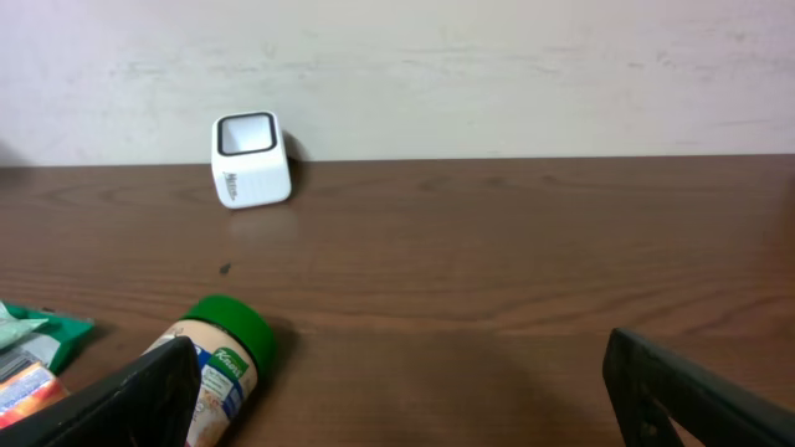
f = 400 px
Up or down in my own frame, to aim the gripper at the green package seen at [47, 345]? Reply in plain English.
To aim directly at the green package seen at [47, 345], the end effector must shift, in its own frame, down.
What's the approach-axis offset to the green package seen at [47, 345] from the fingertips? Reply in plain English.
The approach-axis offset between the TCP and the green package seen at [47, 345] is 6.3 in.
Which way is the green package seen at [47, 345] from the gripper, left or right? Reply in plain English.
To grasp the green package seen at [47, 345], the jaws have to slide left.
